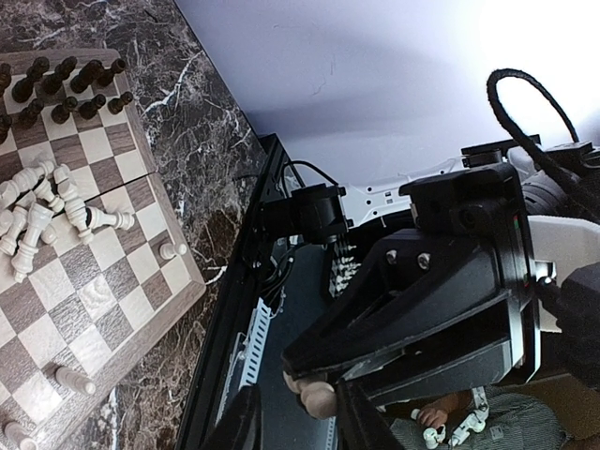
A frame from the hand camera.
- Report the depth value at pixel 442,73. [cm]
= 50.9
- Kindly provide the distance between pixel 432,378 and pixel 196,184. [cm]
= 37.0
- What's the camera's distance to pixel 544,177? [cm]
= 14.9
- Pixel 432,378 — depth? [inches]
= 3.9
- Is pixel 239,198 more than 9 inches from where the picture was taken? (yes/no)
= yes
